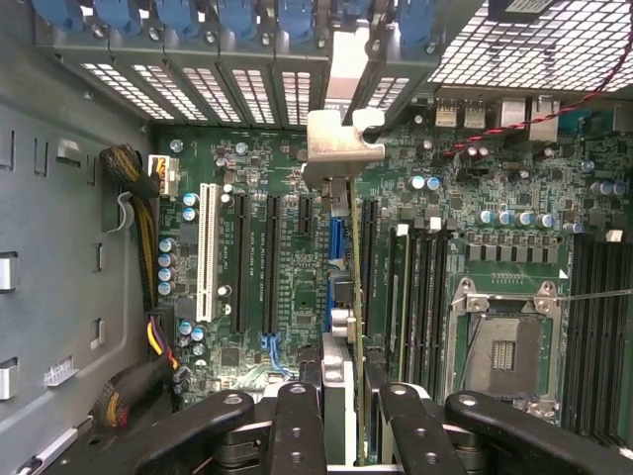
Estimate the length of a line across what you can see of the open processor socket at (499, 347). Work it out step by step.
True size ≈ 7.5 cm
Edge pixels: (447, 346), (556, 350)
Size in the image = √((556 − 447)² + (350 − 346)²) = 109 px
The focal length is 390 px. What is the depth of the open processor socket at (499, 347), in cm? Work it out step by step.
Distance from the camera = focal length × true size ÷ size in the image = 390 × 7.5 ÷ 109 = 26.8 cm
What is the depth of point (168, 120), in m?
0.237
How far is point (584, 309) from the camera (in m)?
0.260
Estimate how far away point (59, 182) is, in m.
0.162
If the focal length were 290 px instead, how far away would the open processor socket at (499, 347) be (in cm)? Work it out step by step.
Distance from the camera = focal length × true size ÷ size in the image = 290 × 7.5 ÷ 109 = 20.0 cm
